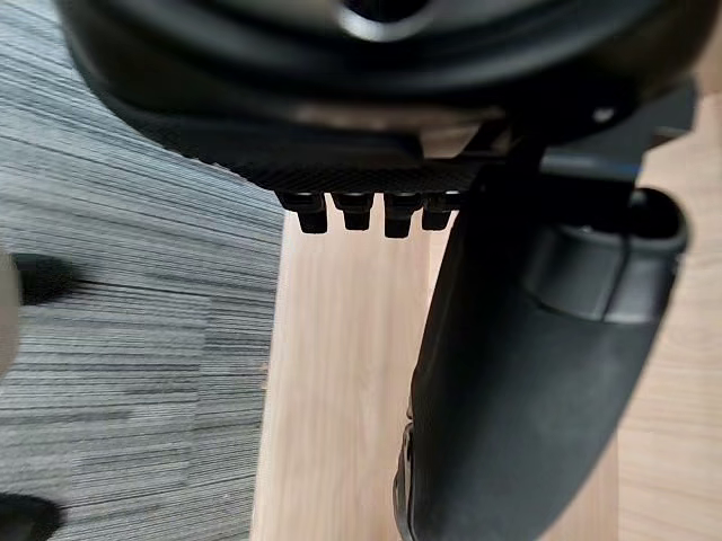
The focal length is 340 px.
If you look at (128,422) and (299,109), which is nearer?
(299,109)

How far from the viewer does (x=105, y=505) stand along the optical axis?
48.9 cm

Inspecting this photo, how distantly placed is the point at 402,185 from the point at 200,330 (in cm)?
60.1

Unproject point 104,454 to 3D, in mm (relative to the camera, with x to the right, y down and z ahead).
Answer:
(-402, 249, 494)

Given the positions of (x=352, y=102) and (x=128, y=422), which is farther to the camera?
(x=128, y=422)

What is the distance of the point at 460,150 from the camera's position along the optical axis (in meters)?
0.060

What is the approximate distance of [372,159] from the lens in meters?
0.062

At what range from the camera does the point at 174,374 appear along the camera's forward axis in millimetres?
556

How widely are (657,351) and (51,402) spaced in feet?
2.754

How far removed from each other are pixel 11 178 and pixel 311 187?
0.627 metres

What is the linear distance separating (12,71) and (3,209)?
7.98 inches

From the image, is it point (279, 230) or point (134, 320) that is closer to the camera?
point (134, 320)

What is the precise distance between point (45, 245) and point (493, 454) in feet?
2.132

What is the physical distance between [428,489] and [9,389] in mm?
632

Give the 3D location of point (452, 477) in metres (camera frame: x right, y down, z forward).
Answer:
(0.014, 0.034, 0.060)

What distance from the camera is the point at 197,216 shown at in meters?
0.595

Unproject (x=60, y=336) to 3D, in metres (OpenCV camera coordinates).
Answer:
(-0.449, 0.071, 0.476)

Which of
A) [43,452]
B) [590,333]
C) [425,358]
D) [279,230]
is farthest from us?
[279,230]

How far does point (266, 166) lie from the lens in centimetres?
6.8

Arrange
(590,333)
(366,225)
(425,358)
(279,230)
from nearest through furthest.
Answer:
(590,333)
(425,358)
(366,225)
(279,230)

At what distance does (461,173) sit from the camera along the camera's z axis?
2.76 inches

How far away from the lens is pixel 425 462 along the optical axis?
0.210 feet

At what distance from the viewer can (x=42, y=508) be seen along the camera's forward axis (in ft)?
1.444
